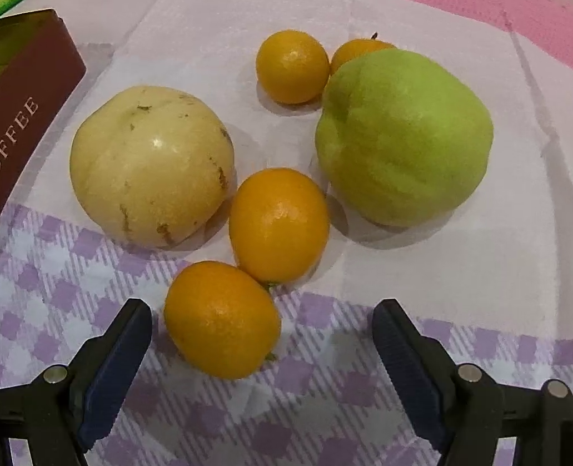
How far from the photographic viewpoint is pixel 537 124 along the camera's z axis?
16.5 centimetres

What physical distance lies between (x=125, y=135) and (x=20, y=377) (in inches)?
4.57

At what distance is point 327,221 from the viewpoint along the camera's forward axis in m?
0.116

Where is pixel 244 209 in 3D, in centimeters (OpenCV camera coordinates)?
(-1.3, -0.8, 10.9)

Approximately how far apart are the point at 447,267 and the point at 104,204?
134 mm

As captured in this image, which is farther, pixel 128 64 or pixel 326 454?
pixel 128 64

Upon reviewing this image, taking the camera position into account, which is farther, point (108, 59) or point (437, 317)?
point (108, 59)

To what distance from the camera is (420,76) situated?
0.301 feet

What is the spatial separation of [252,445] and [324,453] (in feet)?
0.087

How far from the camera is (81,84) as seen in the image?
170mm

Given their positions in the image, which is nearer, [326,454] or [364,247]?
[326,454]

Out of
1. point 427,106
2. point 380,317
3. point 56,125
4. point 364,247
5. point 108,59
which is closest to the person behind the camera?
point 427,106

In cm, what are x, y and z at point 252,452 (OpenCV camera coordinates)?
(-1.1, 7.9, 10.4)

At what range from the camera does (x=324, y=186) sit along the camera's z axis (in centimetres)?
14.6

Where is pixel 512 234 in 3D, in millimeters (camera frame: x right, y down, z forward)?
(109, 3, 139)

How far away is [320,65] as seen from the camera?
0.142 meters

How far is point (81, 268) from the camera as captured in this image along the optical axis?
12.7 cm

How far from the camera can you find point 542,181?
150mm

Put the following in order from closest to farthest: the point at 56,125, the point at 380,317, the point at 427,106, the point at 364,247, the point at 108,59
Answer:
the point at 427,106, the point at 380,317, the point at 364,247, the point at 56,125, the point at 108,59

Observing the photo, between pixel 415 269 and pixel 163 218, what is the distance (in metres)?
0.098

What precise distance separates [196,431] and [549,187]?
20.7cm

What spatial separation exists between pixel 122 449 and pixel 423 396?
10.8 cm

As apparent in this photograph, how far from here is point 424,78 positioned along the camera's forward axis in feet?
0.301
